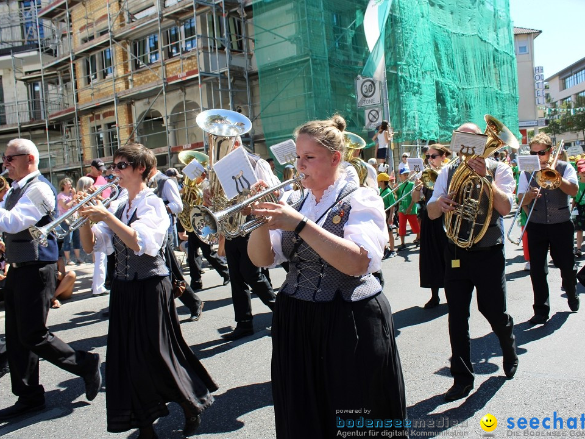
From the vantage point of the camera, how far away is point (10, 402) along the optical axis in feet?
13.3

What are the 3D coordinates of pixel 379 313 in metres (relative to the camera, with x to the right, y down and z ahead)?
(0.40, 0.44, 2.36)

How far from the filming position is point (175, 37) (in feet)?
63.1

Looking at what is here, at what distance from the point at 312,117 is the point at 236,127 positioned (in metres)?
12.2

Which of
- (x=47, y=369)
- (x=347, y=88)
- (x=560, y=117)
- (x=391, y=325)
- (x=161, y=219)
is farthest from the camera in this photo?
(x=560, y=117)

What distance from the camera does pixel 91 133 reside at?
22.2 metres

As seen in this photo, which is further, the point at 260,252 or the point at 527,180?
the point at 527,180

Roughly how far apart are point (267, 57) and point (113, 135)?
840 centimetres

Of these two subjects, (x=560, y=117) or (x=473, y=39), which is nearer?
(x=473, y=39)

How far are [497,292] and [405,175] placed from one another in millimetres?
6941

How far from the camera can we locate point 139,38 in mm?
19890

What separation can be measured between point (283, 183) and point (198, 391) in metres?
1.76

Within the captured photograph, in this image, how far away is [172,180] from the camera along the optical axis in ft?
21.5

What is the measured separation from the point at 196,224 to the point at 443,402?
2.23 metres

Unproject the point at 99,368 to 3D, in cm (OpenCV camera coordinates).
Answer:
(-165, 128, 437)

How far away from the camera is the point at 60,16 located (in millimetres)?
23218

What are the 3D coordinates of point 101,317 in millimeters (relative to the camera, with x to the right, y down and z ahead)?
(-2501, 1280, 6664)

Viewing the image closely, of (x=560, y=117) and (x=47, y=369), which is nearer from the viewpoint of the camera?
(x=47, y=369)

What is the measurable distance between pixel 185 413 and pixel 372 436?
1.49m

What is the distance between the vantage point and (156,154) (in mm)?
19531

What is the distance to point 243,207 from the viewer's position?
2.21 metres

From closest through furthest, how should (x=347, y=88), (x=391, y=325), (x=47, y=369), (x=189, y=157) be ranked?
(x=391, y=325) → (x=47, y=369) → (x=189, y=157) → (x=347, y=88)

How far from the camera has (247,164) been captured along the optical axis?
231cm
